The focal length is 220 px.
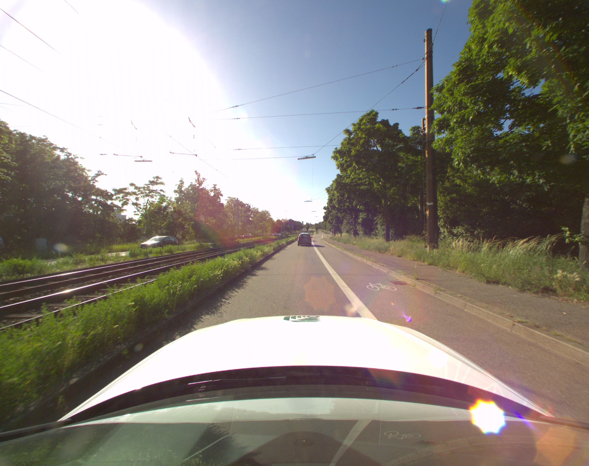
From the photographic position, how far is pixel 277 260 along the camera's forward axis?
12320 millimetres

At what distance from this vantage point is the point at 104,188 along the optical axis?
2580cm

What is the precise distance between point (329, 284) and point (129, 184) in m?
48.3

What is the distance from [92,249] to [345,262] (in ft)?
68.1

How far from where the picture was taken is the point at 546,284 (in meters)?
4.87

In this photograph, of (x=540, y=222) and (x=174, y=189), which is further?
(x=174, y=189)

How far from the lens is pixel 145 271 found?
8.42 metres

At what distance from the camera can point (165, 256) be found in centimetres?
1446

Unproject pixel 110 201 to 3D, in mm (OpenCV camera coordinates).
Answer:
(-25693, -4091, 30118)

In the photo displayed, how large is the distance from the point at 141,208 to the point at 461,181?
51.1 m

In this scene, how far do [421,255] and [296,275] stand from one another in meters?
6.09

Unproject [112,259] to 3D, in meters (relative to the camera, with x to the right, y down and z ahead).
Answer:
(-10.08, 1.50, 11.92)

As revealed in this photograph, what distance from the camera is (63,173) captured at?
2478cm

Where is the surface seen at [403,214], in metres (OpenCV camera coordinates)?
(11.60, -1.86, 24.40)

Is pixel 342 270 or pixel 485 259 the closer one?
pixel 485 259

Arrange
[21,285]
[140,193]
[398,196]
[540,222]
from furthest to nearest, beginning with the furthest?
[140,193] > [398,196] > [540,222] > [21,285]

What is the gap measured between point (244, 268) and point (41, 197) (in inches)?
1153

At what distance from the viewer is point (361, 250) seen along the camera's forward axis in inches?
668

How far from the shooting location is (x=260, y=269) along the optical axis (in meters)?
9.38

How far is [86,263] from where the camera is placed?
1062 cm

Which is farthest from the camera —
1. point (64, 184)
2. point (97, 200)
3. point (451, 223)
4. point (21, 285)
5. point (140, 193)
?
point (140, 193)

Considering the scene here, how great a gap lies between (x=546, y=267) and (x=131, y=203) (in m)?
52.3

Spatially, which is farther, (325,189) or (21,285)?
(325,189)
